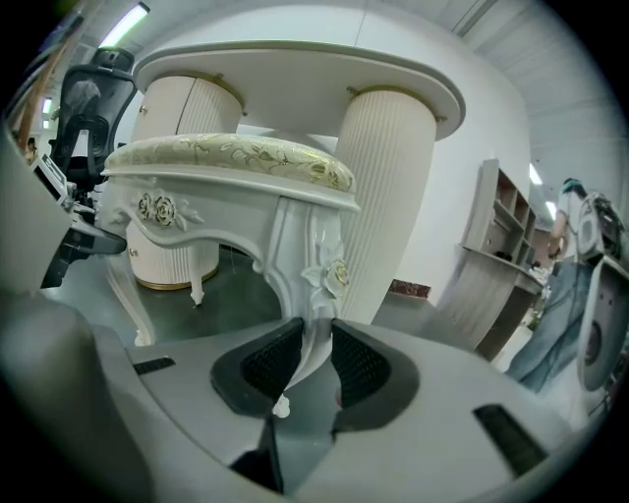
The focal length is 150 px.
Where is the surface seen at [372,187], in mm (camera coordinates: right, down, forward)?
(122, -130, 291)

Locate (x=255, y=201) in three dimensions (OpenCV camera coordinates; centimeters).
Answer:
(-4.5, -3.4, 10.3)

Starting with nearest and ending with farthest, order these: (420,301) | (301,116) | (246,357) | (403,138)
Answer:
1. (246,357)
2. (403,138)
3. (301,116)
4. (420,301)

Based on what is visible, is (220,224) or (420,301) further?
(420,301)

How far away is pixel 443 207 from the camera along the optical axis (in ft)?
2.277

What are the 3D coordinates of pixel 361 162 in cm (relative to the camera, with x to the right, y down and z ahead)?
(9.8, -18.5, 28.8)

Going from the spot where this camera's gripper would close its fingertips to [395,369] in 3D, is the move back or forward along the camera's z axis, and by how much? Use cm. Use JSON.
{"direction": "back", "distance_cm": 5.8}

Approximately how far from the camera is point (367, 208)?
306 millimetres

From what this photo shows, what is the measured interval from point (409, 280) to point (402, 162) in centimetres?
81.8

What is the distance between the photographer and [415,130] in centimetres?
22.9

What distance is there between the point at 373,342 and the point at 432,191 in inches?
37.19

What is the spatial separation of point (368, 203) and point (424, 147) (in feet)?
0.607

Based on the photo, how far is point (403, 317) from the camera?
62.9 centimetres

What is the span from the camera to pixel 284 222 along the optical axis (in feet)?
0.345

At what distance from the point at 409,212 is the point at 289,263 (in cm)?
31.8

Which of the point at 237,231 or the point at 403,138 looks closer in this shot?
the point at 237,231

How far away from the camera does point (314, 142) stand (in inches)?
24.80

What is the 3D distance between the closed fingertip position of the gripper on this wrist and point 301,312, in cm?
0.6

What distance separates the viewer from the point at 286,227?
4.15 inches

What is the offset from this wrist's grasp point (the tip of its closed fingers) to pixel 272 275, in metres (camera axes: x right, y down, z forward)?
(-0.025, -0.032, 0.002)

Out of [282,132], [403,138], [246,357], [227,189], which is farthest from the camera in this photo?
[282,132]

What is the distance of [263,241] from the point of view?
0.108 m

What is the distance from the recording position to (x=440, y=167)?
632 millimetres

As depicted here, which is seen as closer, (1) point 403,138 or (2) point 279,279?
(2) point 279,279

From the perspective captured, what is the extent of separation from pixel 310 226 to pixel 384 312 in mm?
711

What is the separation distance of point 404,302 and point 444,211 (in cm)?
58.8

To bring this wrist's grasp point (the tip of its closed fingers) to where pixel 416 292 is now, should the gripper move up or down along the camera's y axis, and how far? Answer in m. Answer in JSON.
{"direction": "down", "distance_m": 0.239}
